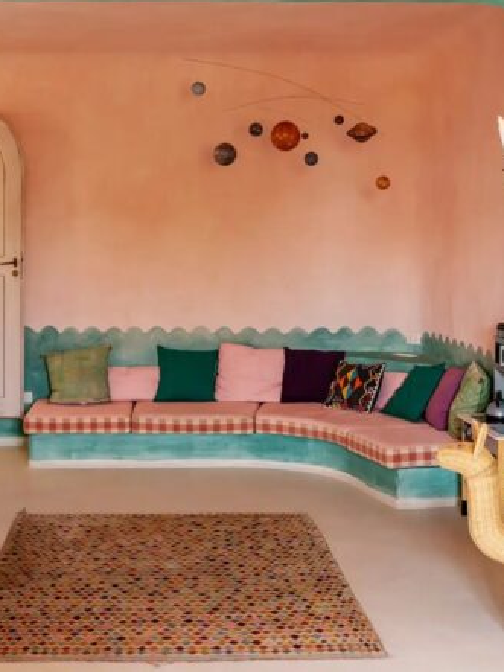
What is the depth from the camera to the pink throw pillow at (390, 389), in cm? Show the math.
Edge pixels: (402, 372), (375, 411)
Real span parallel to the image plane ≈ 34.5 cm
Span in the image = √((402 - 375)² + (411 - 372)²) = 47 px
Focal length ≈ 920 px
Distance from the camera = focal length × real span / span in the image = 920 × 34.5 / 47 = 675.3 cm
